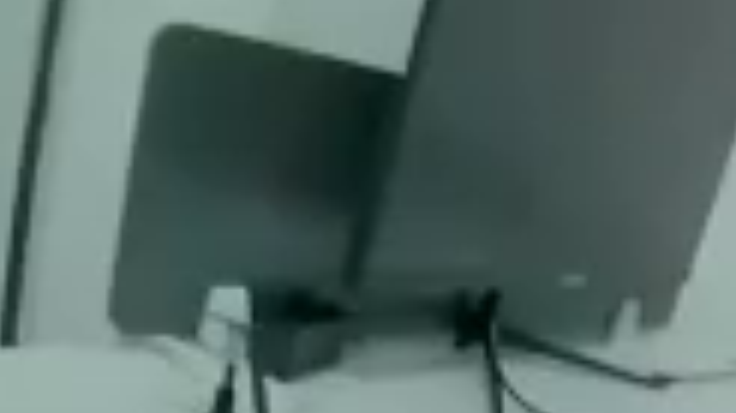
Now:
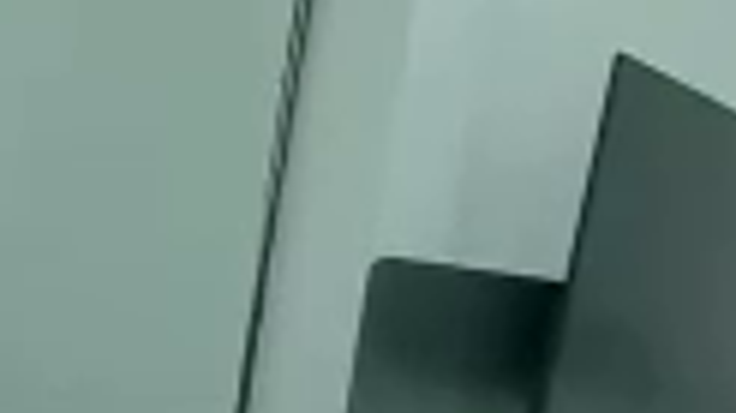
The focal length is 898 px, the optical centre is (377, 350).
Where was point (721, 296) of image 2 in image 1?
[614, 105]
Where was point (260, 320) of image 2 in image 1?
[42, 114]
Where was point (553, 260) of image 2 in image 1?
[392, 45]
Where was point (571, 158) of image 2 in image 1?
out of view
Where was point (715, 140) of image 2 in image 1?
out of view
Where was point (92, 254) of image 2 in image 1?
out of view
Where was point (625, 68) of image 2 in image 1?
out of view
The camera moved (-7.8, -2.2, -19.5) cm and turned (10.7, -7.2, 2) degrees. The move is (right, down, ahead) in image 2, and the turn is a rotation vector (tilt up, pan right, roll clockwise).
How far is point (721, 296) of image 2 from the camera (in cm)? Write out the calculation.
Match in image 1: (614, 105)
Lens distortion: too large to triangulate
Estimated depth ≈ 94.9 cm
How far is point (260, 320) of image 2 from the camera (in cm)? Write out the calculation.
Match in image 1: (42, 114)
Lens distortion: too large to triangulate
Estimated depth ≈ 108.5 cm
